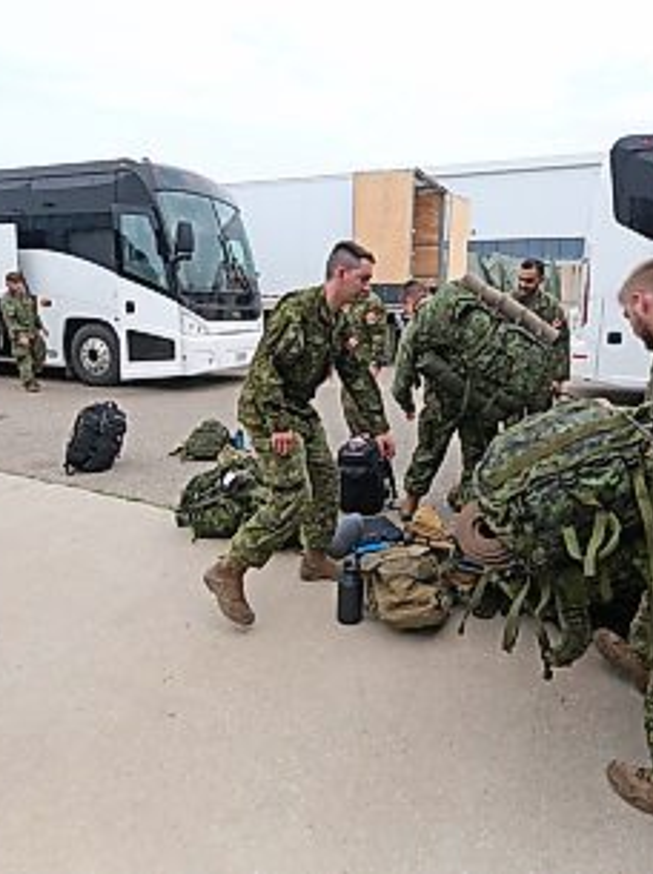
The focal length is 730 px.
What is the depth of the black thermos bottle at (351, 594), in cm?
321.5
